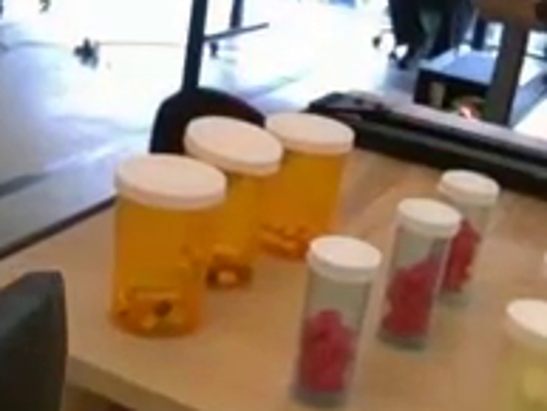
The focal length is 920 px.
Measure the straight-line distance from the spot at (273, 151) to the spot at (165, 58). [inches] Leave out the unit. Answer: 119.7
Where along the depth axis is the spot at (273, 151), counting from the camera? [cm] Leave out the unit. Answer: 42.0
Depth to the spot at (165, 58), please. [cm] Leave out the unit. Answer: 338.8
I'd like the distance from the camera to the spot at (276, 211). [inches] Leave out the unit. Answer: 17.5
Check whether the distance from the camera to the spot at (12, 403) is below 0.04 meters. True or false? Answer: False
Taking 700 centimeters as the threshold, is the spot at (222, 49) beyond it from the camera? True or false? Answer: False
